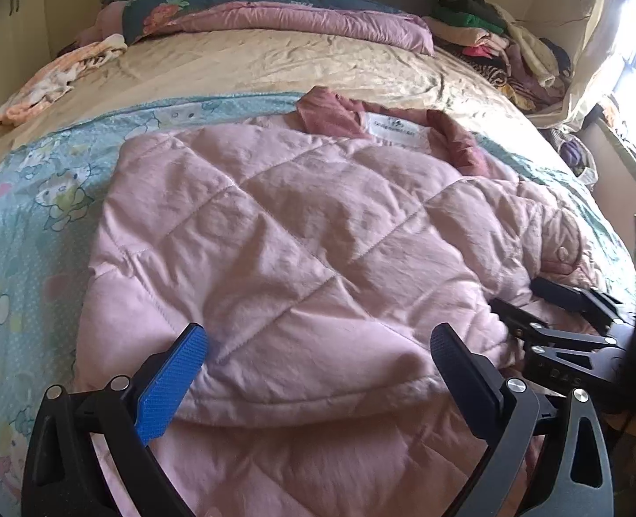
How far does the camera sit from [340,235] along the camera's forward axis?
0.422 feet

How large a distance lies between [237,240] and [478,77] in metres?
1.187

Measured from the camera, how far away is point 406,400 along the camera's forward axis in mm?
95

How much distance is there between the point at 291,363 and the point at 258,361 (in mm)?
13

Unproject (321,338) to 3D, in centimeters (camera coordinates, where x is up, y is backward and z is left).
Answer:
(-3.0, -10.2, -0.1)

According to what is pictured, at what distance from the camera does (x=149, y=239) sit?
0.119 meters

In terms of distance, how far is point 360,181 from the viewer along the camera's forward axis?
0.484 ft

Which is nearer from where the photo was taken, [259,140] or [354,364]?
[354,364]

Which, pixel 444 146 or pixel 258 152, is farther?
pixel 444 146

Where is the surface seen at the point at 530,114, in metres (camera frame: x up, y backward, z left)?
(0.858, -1.096, -1.286)

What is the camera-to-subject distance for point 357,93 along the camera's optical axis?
40.2cm

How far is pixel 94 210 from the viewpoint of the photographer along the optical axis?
7.41 inches

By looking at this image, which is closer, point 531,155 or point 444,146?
point 444,146

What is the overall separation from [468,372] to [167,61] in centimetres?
72.9

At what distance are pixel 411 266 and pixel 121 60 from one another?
899mm

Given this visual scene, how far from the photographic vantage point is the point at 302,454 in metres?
0.106

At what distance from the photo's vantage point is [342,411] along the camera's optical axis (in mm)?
92

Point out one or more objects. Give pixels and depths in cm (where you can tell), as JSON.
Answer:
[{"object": "light blue cartoon-print blanket", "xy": [30, 219]}, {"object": "floral quilt", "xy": [273, 15]}, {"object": "pale pink quilted jacket", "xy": [300, 219], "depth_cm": 13.1}, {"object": "beige sheet", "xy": [251, 68], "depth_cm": 41.2}]
